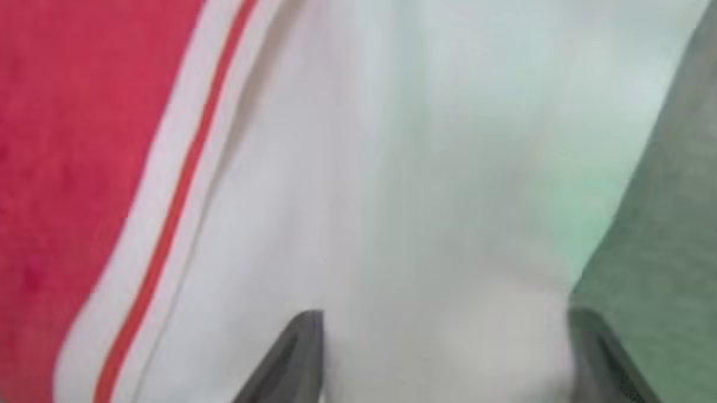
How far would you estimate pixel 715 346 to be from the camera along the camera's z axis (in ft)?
0.337

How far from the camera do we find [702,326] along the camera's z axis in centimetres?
10.3

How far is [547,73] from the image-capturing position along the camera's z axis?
98 mm

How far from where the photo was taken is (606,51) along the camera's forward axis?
94mm

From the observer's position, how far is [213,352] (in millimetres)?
129

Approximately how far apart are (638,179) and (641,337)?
0.106ft

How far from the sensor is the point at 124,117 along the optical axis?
126mm

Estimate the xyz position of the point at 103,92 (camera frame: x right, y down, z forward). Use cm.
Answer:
(-5.2, -2.2, 12.7)

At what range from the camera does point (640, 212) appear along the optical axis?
0.099 meters

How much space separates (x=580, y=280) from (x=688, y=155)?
0.030m

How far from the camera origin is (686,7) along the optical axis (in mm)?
92

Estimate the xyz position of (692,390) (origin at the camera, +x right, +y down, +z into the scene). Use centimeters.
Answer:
(6.5, 3.7, 10.5)

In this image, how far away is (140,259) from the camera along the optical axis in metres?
0.130

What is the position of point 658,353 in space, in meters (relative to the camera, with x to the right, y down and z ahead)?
(0.058, 0.030, 0.106)

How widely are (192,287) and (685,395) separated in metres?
0.103
